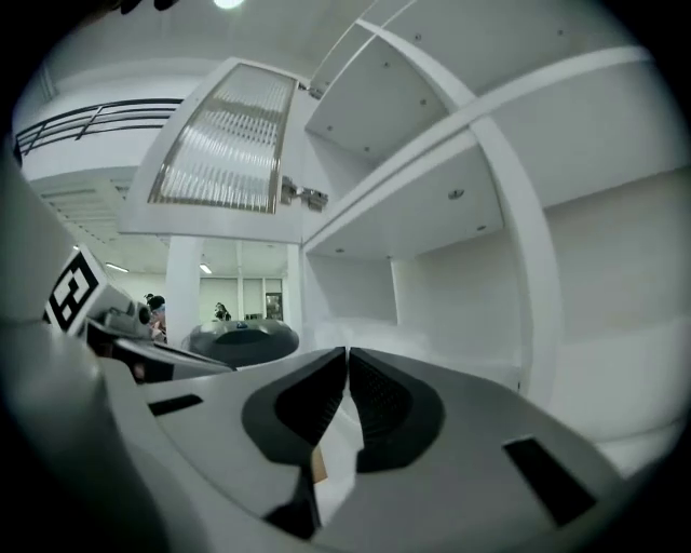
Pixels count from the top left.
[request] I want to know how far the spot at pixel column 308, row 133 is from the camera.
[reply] 13.2 in
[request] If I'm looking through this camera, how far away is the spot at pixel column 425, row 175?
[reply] 4.1 in
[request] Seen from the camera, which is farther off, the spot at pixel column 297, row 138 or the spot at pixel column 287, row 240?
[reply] The spot at pixel column 297, row 138
